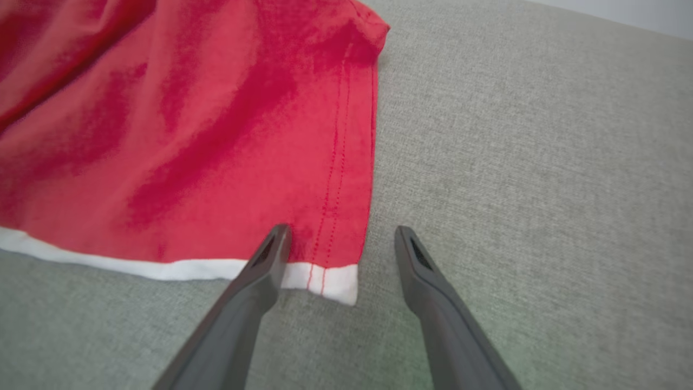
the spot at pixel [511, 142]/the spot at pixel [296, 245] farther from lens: the spot at pixel [511, 142]
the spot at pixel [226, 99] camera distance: 0.116 meters
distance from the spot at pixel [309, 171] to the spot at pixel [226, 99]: 0.048 meters
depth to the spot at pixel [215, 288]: 0.104 meters
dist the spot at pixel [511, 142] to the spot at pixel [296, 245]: 0.113 meters
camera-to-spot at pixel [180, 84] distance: 0.117 meters
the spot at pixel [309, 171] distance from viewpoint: 0.120 meters
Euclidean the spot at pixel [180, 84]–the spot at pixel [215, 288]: 0.089 meters
